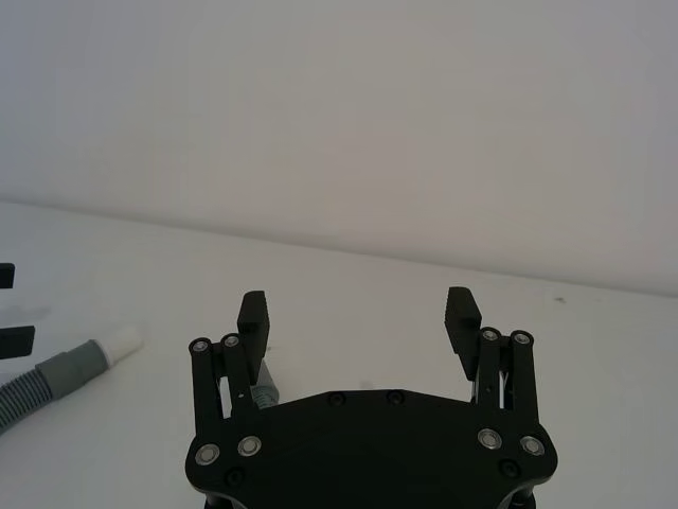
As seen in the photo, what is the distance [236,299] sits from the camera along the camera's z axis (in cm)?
35.7

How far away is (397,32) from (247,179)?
211 mm

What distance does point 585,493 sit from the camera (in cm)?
22.9

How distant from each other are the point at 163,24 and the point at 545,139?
0.363 m

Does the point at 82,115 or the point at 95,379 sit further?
the point at 82,115

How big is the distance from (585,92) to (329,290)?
0.863 ft

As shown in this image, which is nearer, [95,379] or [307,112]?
[95,379]

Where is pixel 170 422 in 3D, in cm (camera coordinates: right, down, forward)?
(-10.6, 10.5, 25.7)

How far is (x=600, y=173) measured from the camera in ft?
1.166

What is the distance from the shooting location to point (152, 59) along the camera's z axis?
41.0 cm

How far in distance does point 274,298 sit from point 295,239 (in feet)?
0.396

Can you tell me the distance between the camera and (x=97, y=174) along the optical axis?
0.501m

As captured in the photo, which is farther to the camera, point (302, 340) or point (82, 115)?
point (82, 115)

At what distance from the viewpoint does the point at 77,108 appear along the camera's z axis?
460mm

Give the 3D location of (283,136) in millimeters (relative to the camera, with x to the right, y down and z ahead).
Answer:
(-57, -117, 413)

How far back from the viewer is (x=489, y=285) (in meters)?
0.388

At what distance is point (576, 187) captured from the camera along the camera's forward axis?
365 millimetres

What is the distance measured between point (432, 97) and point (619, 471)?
0.299 m

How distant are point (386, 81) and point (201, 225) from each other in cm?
27.2

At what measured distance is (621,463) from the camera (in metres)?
0.244

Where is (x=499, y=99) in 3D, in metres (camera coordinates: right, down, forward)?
(0.132, -0.129, 0.344)
